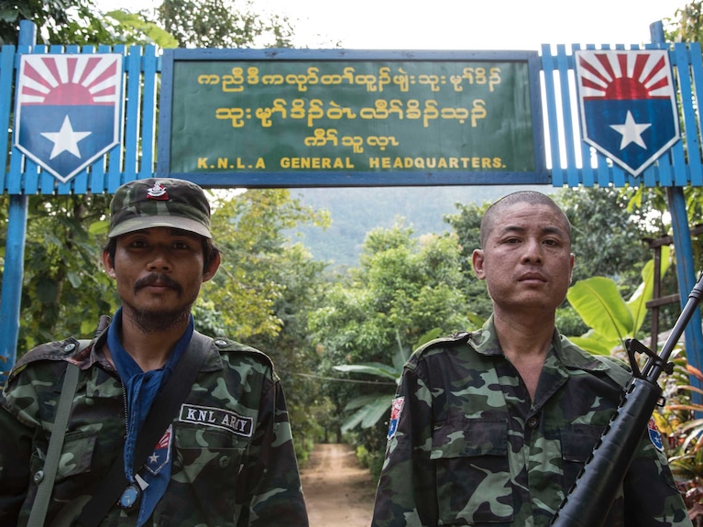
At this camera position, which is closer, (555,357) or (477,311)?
(555,357)

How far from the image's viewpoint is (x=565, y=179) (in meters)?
5.00

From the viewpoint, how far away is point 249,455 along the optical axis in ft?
6.24

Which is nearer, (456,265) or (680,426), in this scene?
(680,426)

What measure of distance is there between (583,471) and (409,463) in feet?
1.56

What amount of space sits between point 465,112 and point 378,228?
18301mm

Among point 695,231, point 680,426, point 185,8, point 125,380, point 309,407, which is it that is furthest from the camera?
point 309,407

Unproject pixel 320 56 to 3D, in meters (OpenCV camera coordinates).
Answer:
(-0.25, -1.63, 5.13)

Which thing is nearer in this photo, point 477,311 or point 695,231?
point 695,231

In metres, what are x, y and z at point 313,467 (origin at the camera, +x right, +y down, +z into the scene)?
(-1.71, 9.07, 28.82)

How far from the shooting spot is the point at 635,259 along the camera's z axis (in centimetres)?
1762

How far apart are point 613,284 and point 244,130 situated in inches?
208

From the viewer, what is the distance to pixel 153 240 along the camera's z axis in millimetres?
1943

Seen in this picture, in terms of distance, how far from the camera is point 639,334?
445 inches

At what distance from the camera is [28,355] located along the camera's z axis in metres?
1.88

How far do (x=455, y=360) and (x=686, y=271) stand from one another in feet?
12.1

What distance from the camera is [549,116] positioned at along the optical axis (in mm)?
5137

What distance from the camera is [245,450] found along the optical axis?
1.87 metres

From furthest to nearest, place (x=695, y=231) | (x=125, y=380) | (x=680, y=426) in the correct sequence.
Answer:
(x=695, y=231) → (x=680, y=426) → (x=125, y=380)

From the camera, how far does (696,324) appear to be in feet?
16.3

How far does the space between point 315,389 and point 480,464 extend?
20.9m

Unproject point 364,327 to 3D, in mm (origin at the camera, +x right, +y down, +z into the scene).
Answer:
(347, 1733, 17546)

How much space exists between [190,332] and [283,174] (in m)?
3.04
